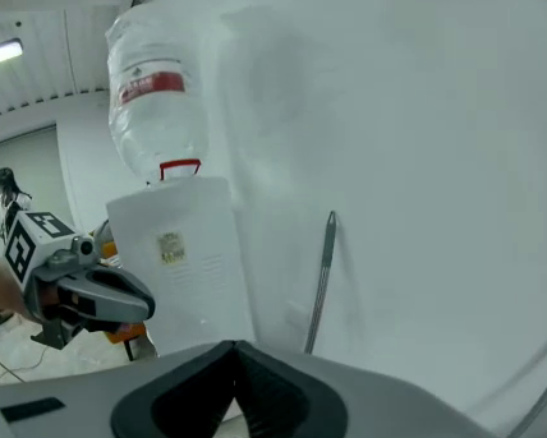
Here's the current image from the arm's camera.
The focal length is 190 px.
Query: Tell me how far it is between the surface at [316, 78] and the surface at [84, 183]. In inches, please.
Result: 133.8 inches
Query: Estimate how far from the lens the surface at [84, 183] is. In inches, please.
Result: 82.5 inches
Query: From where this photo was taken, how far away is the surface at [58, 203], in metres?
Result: 1.899 metres
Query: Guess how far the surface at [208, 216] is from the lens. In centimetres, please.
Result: 39.3 centimetres
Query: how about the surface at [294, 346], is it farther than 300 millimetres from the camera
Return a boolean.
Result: true
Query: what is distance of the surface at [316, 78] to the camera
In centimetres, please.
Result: 36.4 centimetres
